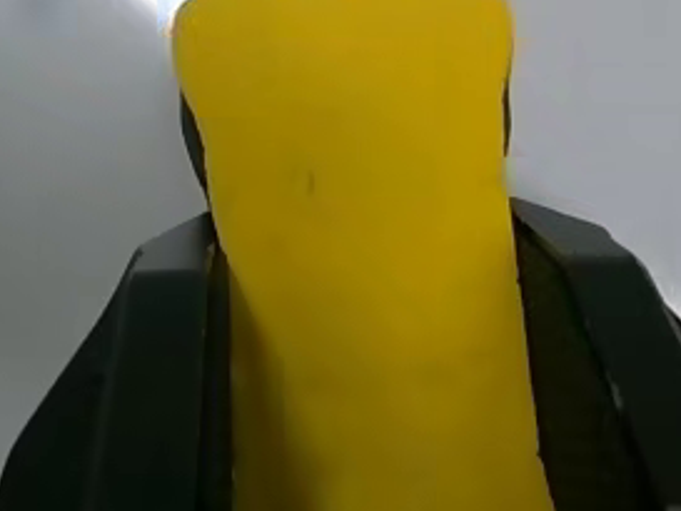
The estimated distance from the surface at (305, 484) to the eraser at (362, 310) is 1.5cm.
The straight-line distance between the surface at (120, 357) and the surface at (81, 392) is 0.4cm.
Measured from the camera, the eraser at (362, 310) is 8.6cm away.
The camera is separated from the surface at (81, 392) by 7.3cm.
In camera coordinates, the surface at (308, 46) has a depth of 9.3cm.
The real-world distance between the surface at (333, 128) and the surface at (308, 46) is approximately 0.9cm.
